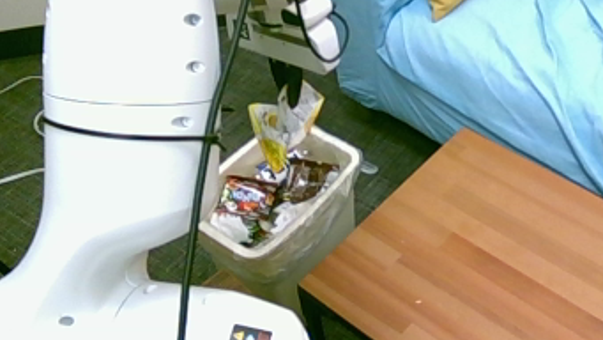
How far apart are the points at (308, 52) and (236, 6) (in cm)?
16.1
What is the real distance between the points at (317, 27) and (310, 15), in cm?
2.5
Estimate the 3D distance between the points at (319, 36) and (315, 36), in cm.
0.6
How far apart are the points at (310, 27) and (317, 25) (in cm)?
1.6
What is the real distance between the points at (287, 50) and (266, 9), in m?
0.149
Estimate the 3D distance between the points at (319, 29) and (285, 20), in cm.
5.0
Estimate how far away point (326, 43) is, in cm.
101.2
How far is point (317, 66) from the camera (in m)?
1.030
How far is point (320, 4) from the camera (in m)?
1.006
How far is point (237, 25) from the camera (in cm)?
108.4
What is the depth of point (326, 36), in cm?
101.0
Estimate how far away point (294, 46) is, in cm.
103.6
